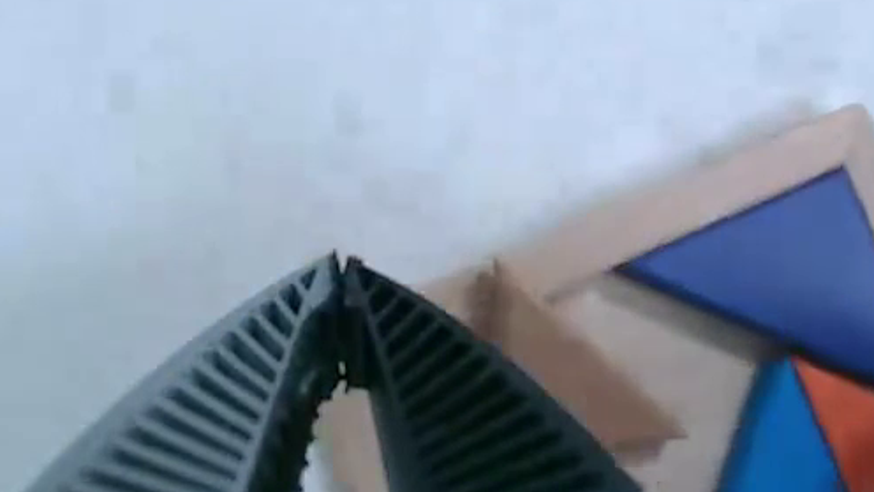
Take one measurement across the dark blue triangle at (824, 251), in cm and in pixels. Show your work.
Physical size ≈ 3.2 cm
Opposite edges: (783, 342), (853, 189)
Apparent size = √((853 - 783)² + (342 - 189)²) = 168 px
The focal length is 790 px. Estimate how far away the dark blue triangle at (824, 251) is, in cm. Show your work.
Depth = focal length × physical size / apparent size = 790 × 3.2 / 168 = 15.0 cm
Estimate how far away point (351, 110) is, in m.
0.160
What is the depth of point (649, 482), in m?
0.148
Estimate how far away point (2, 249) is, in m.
0.153
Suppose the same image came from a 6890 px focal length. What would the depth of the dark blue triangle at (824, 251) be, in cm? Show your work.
Depth = focal length × physical size / apparent size = 6890 × 3.2 / 168 = 131.2 cm
